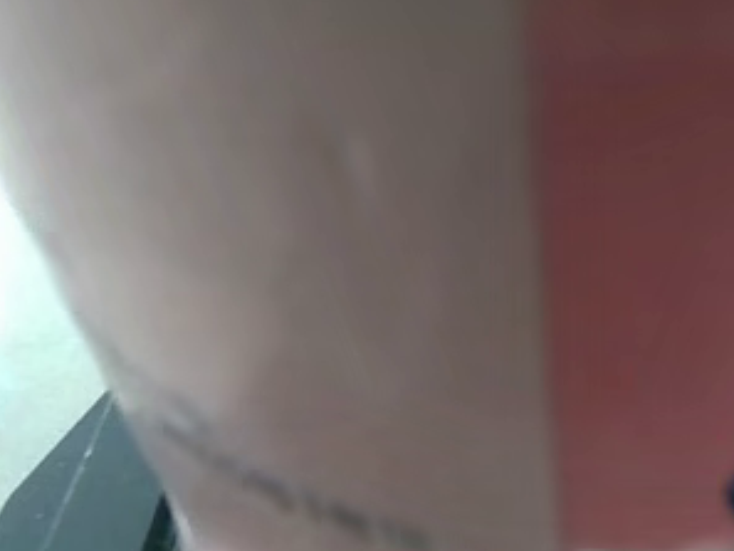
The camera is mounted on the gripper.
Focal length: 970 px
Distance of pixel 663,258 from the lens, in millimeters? I'd estimate 46 mm.
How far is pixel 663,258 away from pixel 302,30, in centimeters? I'd say 2.1 cm.
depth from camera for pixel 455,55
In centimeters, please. About 4.4 cm from the camera.
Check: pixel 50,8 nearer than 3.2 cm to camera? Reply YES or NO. NO
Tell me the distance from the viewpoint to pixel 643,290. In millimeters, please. The camera is 47 mm from pixel 643,290.
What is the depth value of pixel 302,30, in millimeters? Its depth is about 45 mm.
